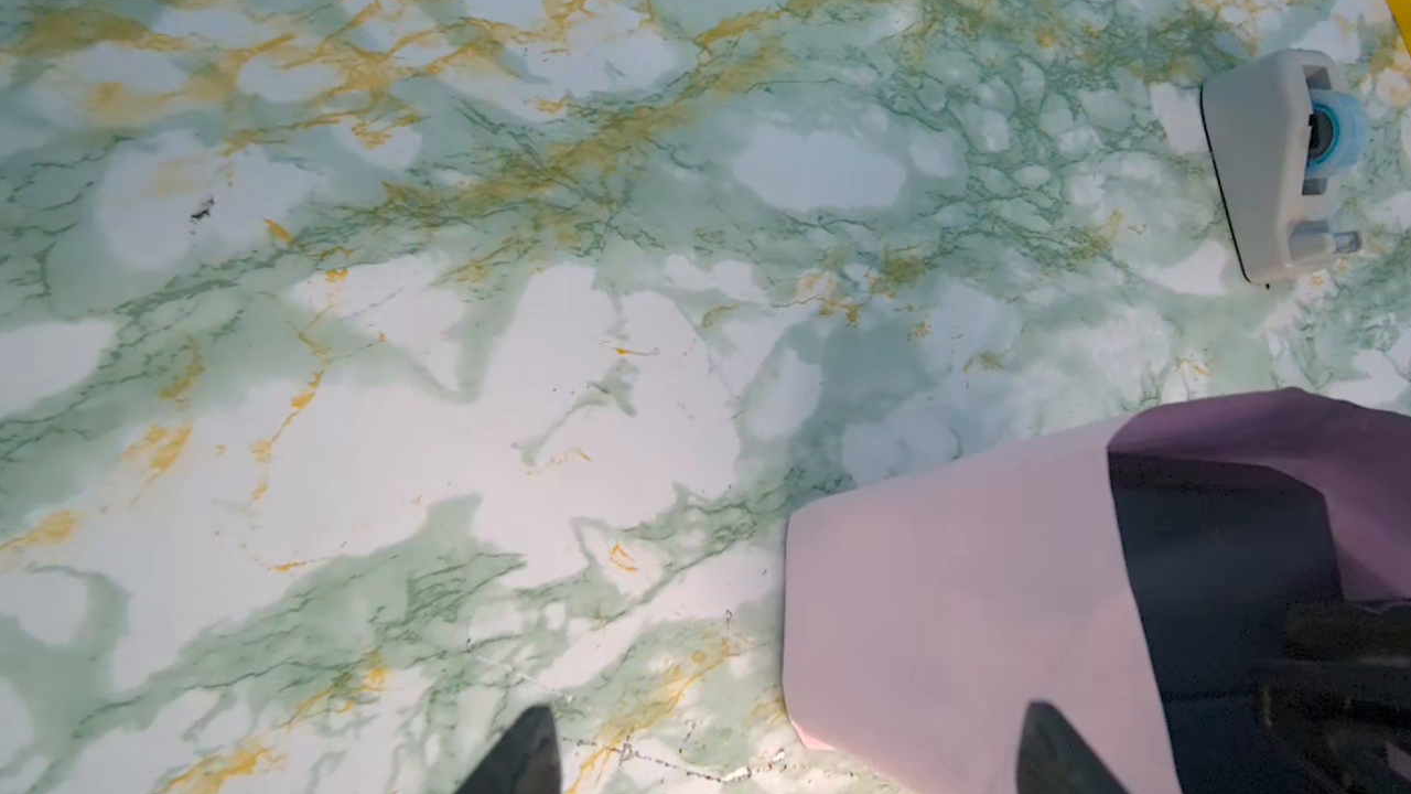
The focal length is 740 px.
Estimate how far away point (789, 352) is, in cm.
31.7
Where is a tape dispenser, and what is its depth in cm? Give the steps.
Position in the image: (1275, 163)
Edge pixels: (1268, 54), (1318, 265)
Apparent size = sqrt((1318 - 1268)^2 + (265 - 54)^2) = 217 px
Real size: about 11.3 cm
Depth = focal length * real size / apparent size = 740 * 11.3 / 217 = 38.5 cm
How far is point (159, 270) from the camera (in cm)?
23.9
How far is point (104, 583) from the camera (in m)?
0.221
